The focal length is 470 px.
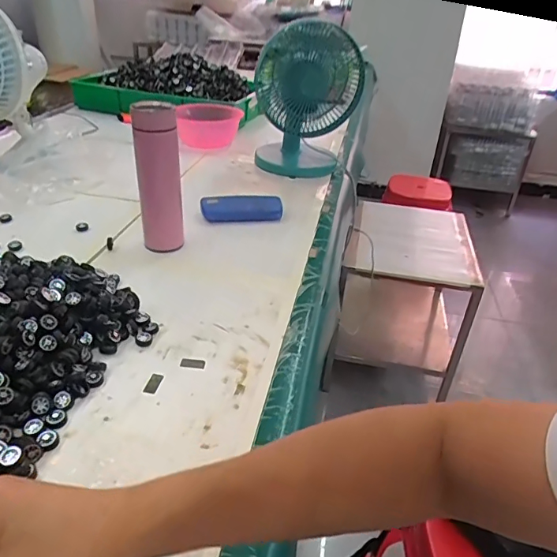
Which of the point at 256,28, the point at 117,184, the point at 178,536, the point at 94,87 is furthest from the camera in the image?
the point at 256,28

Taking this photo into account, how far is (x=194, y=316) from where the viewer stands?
616 mm

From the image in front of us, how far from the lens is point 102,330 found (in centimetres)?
54.8

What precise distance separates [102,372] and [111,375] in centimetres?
1.1

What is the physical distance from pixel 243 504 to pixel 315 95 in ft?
2.933

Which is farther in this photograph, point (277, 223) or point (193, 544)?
point (277, 223)

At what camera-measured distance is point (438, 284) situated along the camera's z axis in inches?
54.47

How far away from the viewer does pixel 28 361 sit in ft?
1.586

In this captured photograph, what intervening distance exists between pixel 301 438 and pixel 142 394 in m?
0.239

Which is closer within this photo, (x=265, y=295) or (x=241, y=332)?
(x=241, y=332)

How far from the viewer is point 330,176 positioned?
107.5cm

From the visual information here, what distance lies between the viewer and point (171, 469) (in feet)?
1.411

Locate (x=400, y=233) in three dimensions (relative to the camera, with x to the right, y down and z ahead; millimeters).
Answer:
(402, -147, 1561)

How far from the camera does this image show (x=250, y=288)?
674 millimetres

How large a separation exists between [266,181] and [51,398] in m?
0.688

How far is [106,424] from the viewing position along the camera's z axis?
46.5 centimetres

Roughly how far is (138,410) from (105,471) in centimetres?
7.2

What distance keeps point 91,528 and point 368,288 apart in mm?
1448

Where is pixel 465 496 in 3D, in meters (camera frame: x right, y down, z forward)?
(0.116, 0.135, 0.294)

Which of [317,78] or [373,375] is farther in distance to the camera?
[373,375]

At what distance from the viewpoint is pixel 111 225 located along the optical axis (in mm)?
791

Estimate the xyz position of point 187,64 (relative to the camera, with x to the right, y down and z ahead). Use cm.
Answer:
(-28.0, -65.7, 145.3)

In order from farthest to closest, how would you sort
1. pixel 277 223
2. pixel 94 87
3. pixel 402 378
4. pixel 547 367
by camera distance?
pixel 547 367 > pixel 402 378 > pixel 94 87 > pixel 277 223
